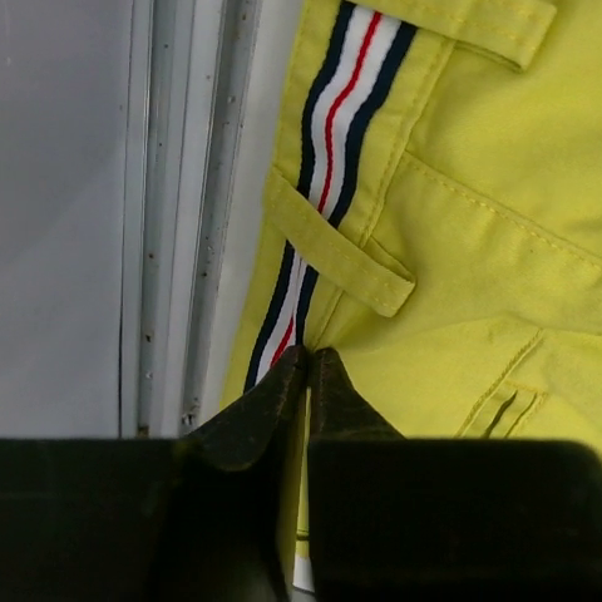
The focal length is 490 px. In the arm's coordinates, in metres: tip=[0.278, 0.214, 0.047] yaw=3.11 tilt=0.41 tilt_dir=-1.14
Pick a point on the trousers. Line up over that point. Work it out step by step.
Trousers: at (542, 251)
Going straight down, the gripper lands at: (319, 342)
Offset right in the image ≈ 0.061 m
Offset up in the image ≈ 0.037 m
Image right, in the arm's axes = (cos(yaw), sin(yaw)) = (cos(3.11), sin(3.11)) = (-1.000, 0.032)
Image up, in the arm's axes = (-sin(yaw), cos(yaw)) = (-0.032, -1.000)
Move = offset right × image right + offset up × image up = 0.061 × (-1.000, 0.032) + 0.037 × (-0.032, -1.000) = (-0.062, -0.035) m
Goal = tip + move = (0.278, 0.214) + (-0.062, -0.035) = (0.216, 0.179) m
Distance to move = √((-0.062)² + (-0.035)²) = 0.071 m
Lined up before moving (within 0.02 m)? 0.071 ≥ 0.02, so no
